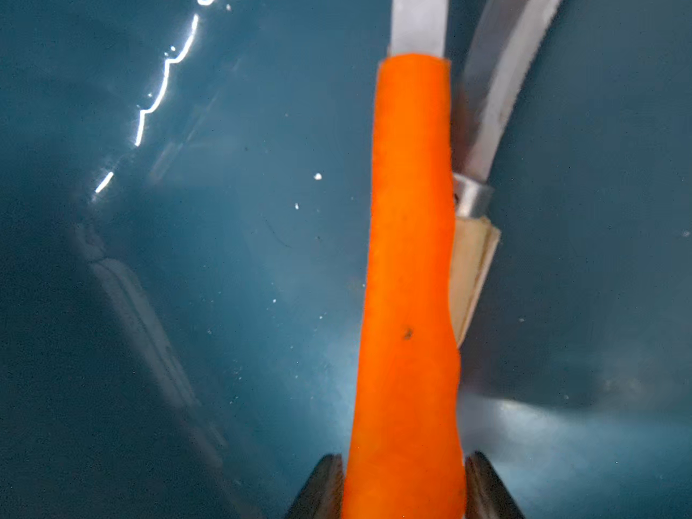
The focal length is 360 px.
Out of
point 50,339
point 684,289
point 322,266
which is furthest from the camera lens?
point 50,339

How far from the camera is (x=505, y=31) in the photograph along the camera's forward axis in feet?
0.246

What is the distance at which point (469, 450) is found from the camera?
0.367 ft

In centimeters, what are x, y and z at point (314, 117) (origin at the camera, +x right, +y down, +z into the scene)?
(-0.9, -4.0, 11.4)

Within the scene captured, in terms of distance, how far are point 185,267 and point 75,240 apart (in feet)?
0.143

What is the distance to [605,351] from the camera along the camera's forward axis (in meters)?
0.087

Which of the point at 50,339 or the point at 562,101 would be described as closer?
the point at 562,101

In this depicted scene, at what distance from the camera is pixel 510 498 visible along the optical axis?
0.232ft

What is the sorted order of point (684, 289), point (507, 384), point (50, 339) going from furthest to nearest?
point (50, 339) > point (507, 384) > point (684, 289)

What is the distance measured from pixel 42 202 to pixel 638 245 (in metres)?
0.195

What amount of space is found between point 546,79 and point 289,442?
0.471ft

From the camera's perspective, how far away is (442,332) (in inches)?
2.79

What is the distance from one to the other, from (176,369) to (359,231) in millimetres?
100

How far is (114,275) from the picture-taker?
164 millimetres

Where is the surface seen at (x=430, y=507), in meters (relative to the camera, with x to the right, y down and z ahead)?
(0.016, 0.043, 0.065)

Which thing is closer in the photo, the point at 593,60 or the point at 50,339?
the point at 593,60

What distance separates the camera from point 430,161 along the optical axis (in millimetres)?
73

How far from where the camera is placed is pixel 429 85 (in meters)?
0.074

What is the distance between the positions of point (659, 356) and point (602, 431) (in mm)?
25

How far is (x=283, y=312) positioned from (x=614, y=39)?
121 mm

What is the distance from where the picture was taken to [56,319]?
15.0 centimetres

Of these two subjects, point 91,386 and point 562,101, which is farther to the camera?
point 91,386

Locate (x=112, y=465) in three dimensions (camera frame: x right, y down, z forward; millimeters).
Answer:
(-79, 67, 139)
